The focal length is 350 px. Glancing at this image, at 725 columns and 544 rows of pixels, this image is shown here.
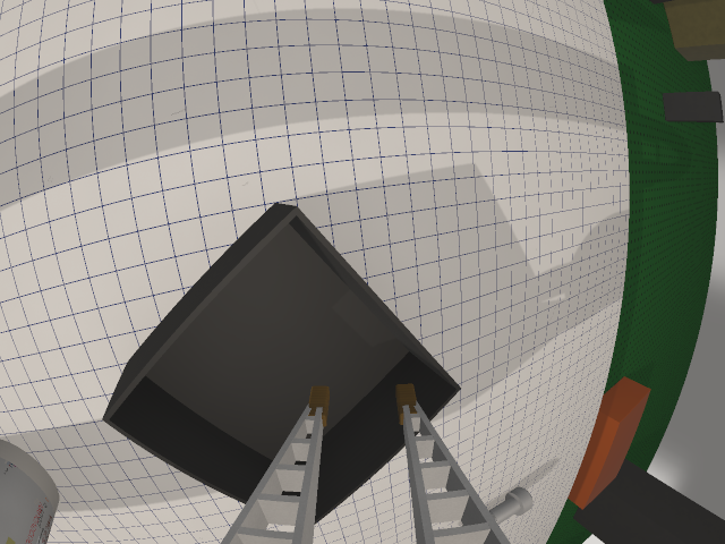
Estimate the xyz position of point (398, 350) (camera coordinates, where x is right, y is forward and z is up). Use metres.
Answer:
(0.020, 0.192, -0.044)

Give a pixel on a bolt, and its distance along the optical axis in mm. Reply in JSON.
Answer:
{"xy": [512, 504], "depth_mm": 278}

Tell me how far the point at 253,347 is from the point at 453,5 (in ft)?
0.74

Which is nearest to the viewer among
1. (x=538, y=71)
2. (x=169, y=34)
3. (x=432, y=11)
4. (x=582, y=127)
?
(x=169, y=34)

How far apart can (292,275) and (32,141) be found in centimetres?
14.6

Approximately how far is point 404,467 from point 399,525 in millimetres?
77

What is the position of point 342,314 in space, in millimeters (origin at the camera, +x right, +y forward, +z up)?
(-10, 174, -21)

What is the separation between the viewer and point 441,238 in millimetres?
191

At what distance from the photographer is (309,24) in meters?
0.14

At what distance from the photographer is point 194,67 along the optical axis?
0.12 m

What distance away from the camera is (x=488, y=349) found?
0.23 m

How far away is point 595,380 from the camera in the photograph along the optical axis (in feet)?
1.04

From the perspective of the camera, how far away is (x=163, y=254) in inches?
5.40

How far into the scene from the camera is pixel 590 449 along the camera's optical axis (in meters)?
1.56

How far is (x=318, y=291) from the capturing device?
16.6cm

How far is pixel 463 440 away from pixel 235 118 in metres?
0.26

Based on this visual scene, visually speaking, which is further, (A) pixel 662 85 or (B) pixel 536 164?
(A) pixel 662 85

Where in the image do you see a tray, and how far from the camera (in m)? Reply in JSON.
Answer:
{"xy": [273, 365], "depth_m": 0.165}

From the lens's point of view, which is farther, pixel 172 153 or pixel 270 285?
pixel 270 285
